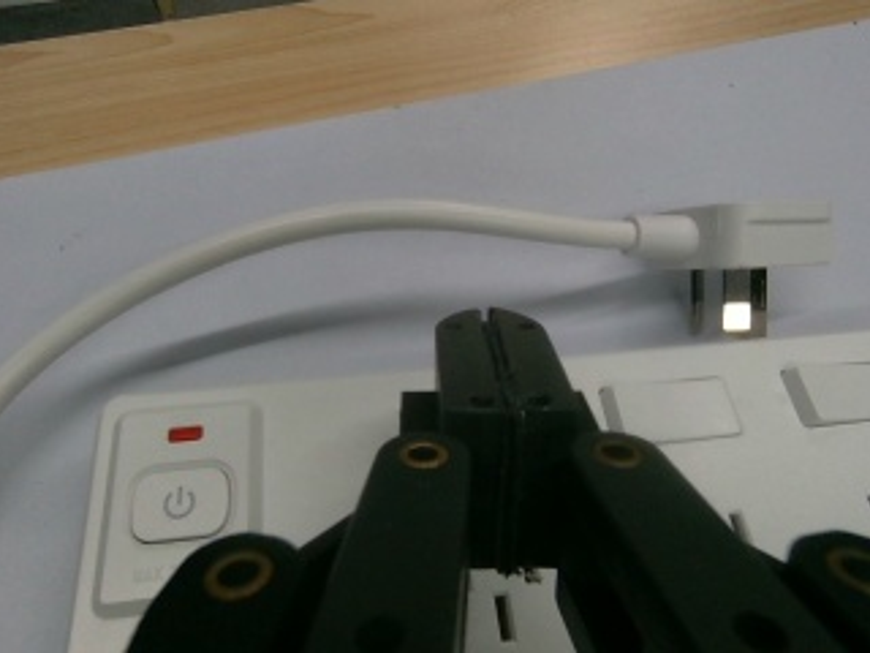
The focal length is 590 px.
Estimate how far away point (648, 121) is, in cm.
21.0
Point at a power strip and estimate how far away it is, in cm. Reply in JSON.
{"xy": [833, 431], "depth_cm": 13.0}
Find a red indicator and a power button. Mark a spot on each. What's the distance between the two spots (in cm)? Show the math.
Red indicator: pixel (180, 433), depth ~ 11.8 cm
Power button: pixel (180, 496), depth ~ 11.2 cm
Difference across the image ~ 1.1 cm
Depth difference = 11.8 - 11.2 = 0.6 cm
Total distance = sqrt(difference across the image**2 + depth difference**2) = sqrt(1.1**2 + 0.6**2) = 1.3 cm
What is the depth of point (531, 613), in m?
0.108
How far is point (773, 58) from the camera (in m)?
0.231
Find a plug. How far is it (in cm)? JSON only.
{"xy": [757, 238], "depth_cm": 14.3}
